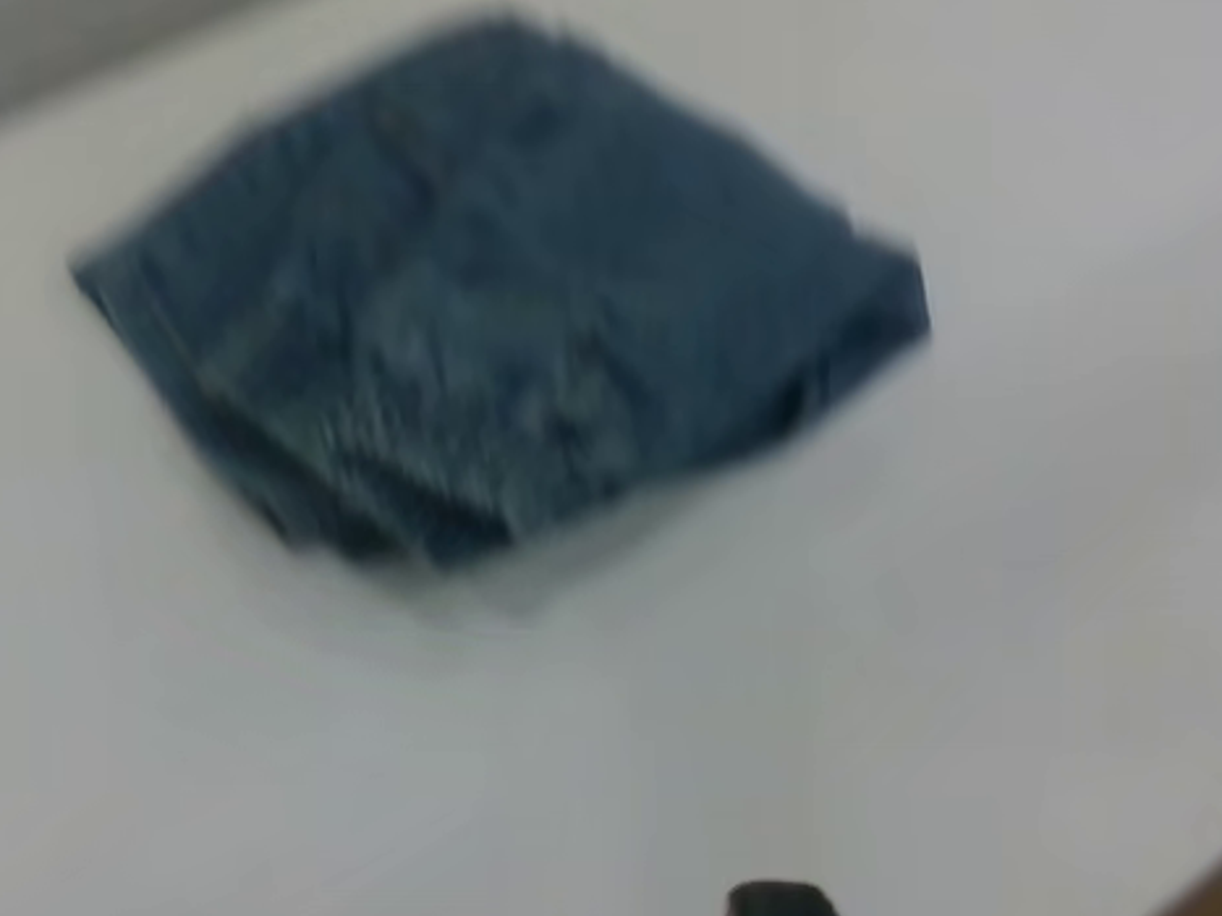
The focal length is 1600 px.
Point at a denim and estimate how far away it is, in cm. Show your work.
Pixel: (485, 297)
Edges: (204, 450), (763, 158)
Size in pixels = sqrt((763 - 204)**2 + (450 - 158)**2) = 631 px
Physical size ~ 25.4 cm
Depth = focal length * physical size / size in pixels = 1600 * 25.4 / 631 = 64.4 cm
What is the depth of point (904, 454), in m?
0.628
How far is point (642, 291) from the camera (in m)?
0.610
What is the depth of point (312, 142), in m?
0.700
